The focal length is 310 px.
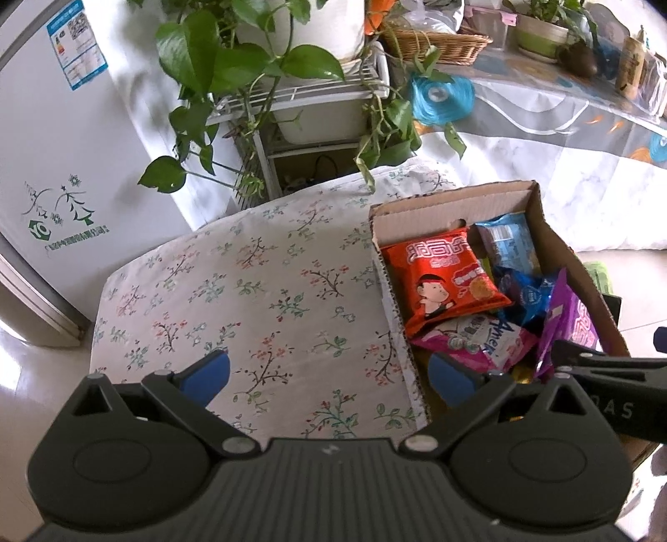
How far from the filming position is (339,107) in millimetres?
548

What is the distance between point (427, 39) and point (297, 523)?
523 millimetres

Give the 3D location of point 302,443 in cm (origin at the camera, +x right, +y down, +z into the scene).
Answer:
(-0.6, 3.5, 6.0)

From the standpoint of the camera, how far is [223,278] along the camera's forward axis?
37.1cm

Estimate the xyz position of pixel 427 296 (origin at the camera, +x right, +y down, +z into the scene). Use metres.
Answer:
(0.076, 0.013, 0.235)

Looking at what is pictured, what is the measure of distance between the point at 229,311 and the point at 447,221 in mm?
252

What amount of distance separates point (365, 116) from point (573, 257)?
48.4 cm

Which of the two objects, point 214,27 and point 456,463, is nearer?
point 456,463

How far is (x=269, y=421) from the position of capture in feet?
0.833

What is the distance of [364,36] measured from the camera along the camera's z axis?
0.327m

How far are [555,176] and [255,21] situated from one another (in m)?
0.569

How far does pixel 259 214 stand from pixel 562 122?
21.13 inches

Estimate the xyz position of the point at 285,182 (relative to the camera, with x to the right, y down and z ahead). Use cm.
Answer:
(-12.3, -26.8, 81.7)

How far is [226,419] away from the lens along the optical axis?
25.7 centimetres

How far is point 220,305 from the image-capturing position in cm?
34.3

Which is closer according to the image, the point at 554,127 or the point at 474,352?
the point at 474,352

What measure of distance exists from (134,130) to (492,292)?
41.3cm

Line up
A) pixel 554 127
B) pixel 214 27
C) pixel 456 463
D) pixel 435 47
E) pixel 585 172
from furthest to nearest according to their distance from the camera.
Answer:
pixel 585 172, pixel 554 127, pixel 435 47, pixel 214 27, pixel 456 463

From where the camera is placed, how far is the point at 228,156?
0.558 metres

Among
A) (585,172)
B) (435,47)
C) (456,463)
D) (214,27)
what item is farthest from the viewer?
(585,172)

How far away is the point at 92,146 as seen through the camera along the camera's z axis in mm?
285

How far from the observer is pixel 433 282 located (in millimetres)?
242

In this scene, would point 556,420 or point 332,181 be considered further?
point 332,181
